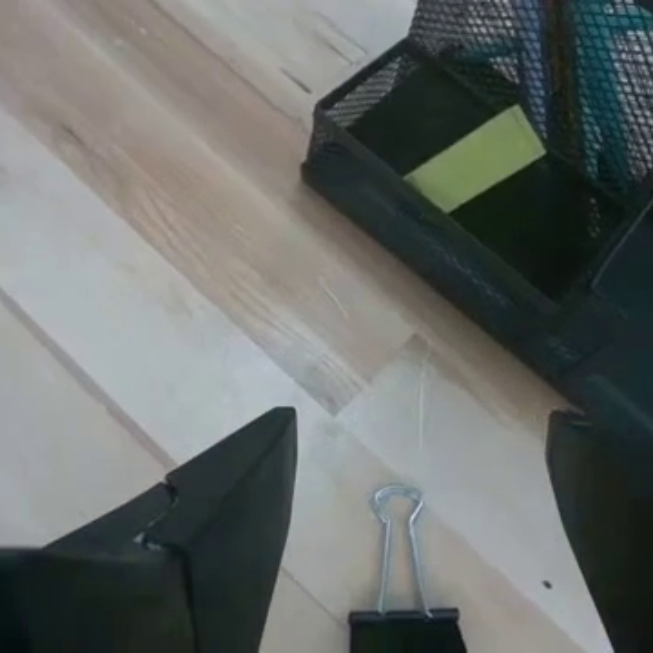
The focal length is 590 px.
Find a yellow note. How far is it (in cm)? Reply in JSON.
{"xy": [497, 151], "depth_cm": 21.0}
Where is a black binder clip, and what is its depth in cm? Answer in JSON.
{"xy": [385, 623], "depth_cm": 16.9}
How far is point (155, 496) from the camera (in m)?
0.070
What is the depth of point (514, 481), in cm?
19.9
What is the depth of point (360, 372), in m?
0.202
